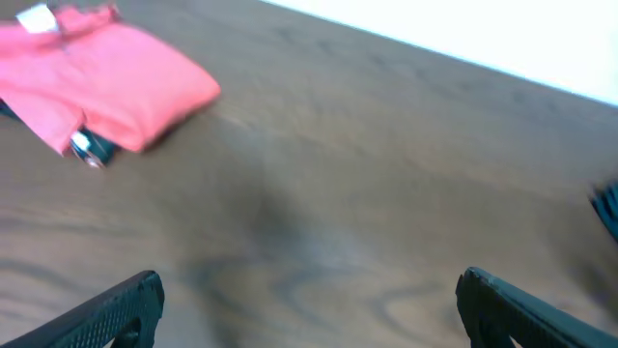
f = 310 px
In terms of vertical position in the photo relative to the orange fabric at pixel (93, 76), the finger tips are further down.
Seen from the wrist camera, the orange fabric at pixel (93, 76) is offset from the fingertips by 24.6 cm left.
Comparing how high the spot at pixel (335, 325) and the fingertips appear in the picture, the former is lower.
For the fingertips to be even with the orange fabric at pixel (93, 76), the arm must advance 29.0 cm.
